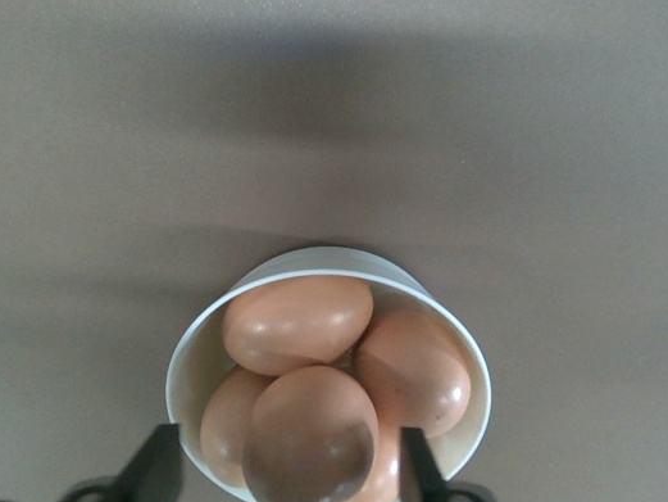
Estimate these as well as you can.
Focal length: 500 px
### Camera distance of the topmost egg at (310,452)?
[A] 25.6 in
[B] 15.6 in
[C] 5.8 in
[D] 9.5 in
C

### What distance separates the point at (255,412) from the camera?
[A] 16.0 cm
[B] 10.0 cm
A

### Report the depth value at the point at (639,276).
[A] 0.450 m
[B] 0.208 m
B

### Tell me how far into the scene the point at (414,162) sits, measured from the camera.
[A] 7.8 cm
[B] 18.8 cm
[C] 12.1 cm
B

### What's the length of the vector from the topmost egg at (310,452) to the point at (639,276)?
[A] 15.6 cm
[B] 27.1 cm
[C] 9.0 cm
A

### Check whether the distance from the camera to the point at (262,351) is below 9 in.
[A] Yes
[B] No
A

